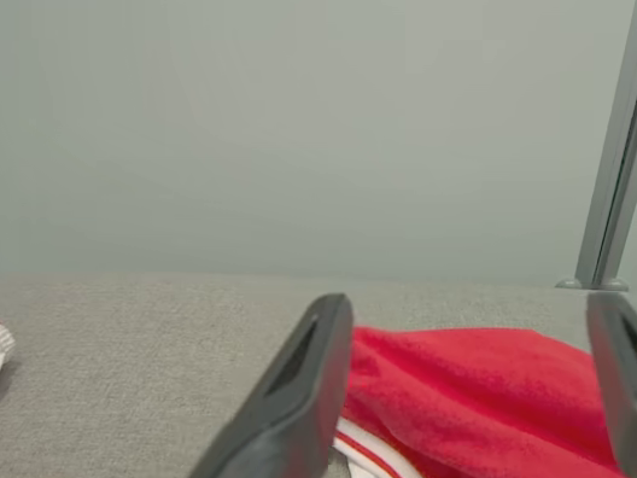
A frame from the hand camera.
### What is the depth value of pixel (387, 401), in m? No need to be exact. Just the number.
0.26

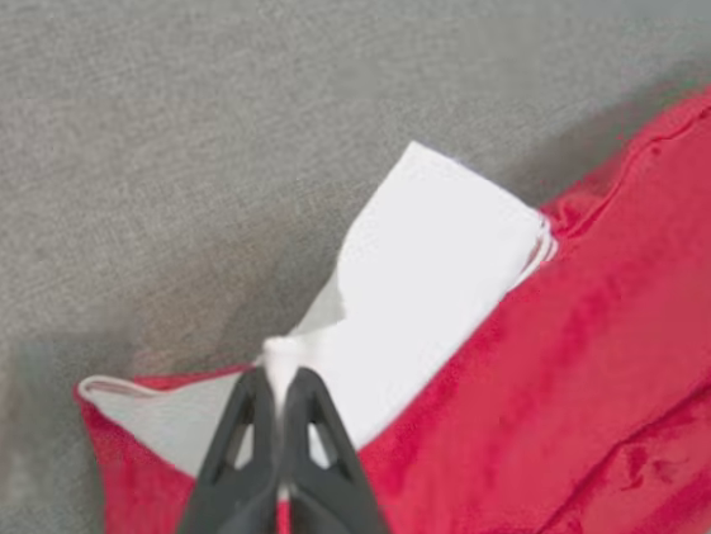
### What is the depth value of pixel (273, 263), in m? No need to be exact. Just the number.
0.24

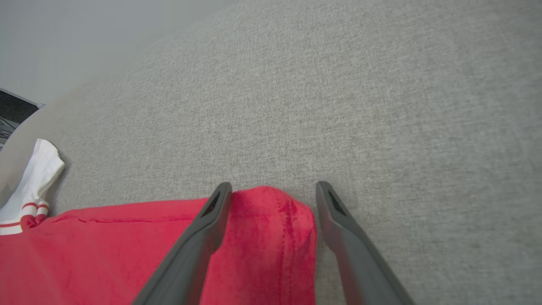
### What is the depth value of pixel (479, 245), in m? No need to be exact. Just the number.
0.08

